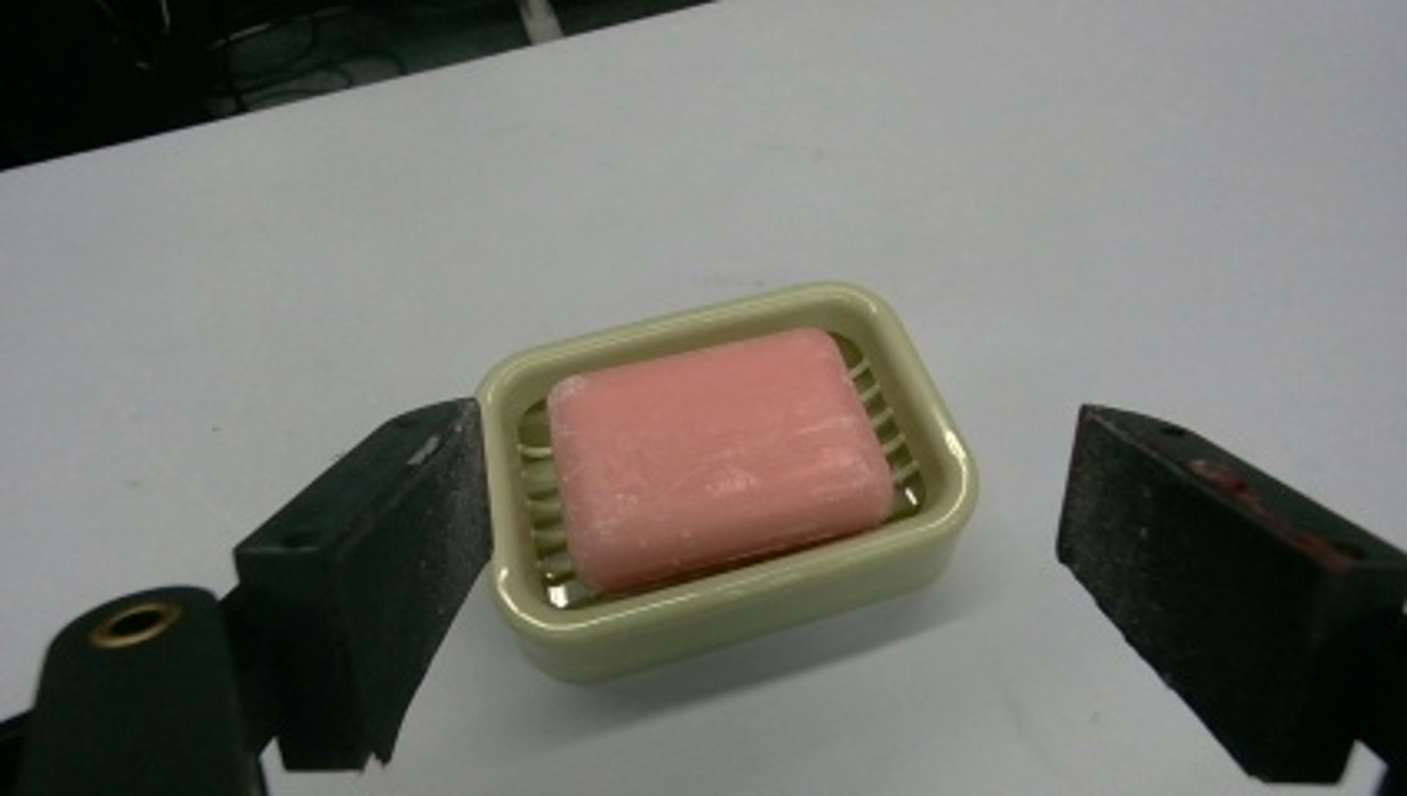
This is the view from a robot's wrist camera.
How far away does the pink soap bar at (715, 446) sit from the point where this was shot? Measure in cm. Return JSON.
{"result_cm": 17.1}

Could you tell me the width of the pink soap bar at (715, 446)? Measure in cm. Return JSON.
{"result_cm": 5.3}

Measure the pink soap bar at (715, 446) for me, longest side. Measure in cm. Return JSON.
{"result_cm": 7.4}

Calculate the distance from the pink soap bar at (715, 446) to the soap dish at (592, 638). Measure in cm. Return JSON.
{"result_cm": 5.2}

